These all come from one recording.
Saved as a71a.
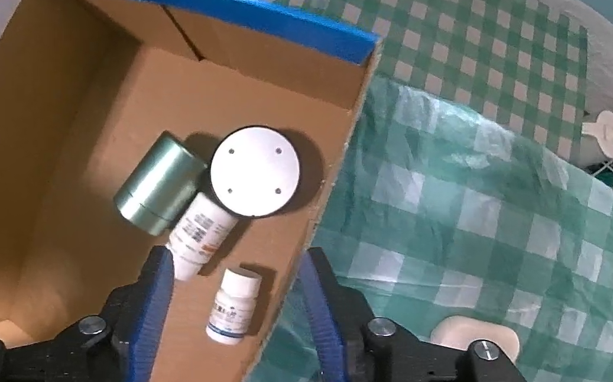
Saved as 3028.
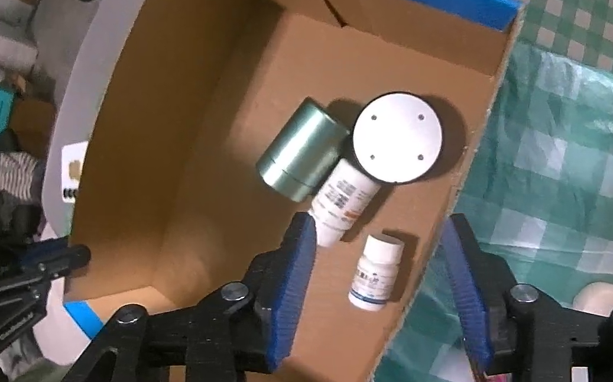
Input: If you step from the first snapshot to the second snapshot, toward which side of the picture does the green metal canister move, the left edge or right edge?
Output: Right edge.
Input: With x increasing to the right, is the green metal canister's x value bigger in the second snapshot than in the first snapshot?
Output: Yes.
